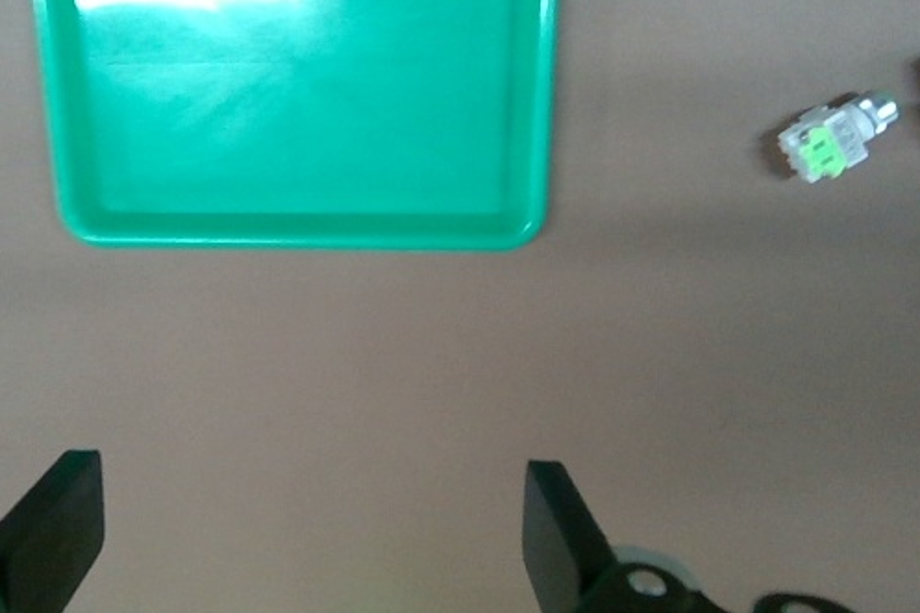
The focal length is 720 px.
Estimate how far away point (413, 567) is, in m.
0.593
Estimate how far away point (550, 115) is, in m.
0.470
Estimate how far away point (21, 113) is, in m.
0.511
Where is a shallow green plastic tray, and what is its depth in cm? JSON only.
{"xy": [298, 43], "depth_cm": 48.6}
